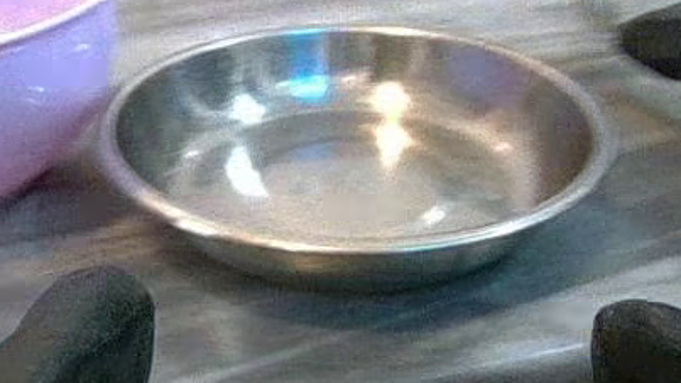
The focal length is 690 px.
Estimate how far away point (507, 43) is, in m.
0.359
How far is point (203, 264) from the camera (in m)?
0.208
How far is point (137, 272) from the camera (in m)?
0.206
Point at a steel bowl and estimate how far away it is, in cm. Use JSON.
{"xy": [354, 149], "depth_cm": 25.3}
